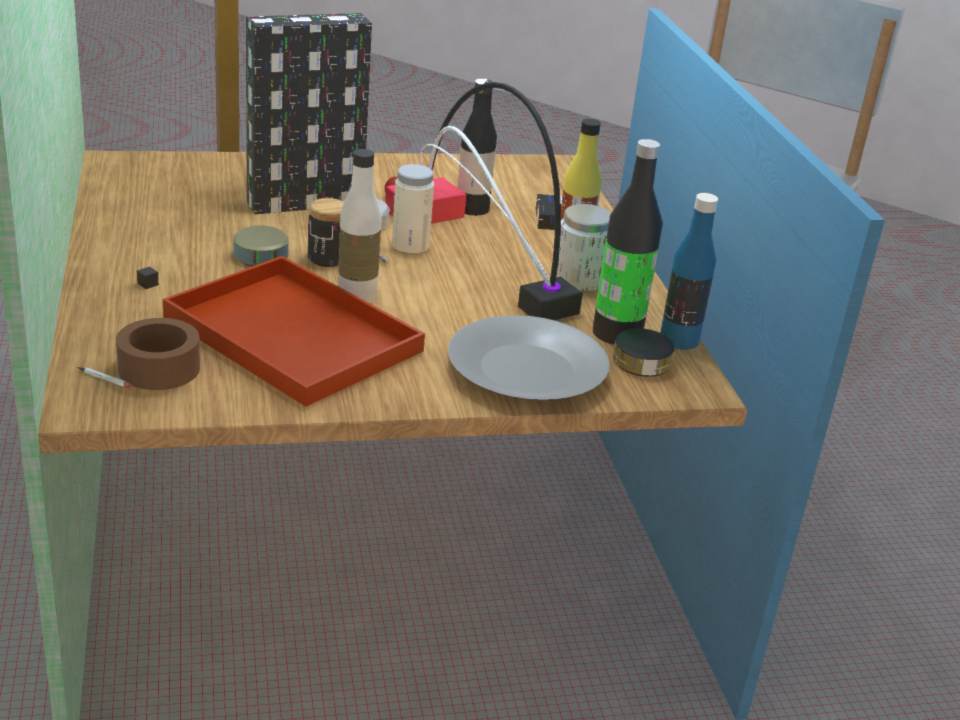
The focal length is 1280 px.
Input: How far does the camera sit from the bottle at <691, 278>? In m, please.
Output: 1.82 metres.
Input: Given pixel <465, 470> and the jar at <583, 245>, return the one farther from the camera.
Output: Pixel <465, 470>.
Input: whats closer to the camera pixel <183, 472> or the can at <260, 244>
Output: The can at <260, 244>.
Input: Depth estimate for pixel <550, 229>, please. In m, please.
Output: 2.20 metres.
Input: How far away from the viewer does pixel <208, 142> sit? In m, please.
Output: 3.97 metres.
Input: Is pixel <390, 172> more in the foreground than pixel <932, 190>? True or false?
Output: True.
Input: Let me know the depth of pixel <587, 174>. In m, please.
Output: 2.03 metres.
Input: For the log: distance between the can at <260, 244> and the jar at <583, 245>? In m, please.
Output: 0.50 metres.
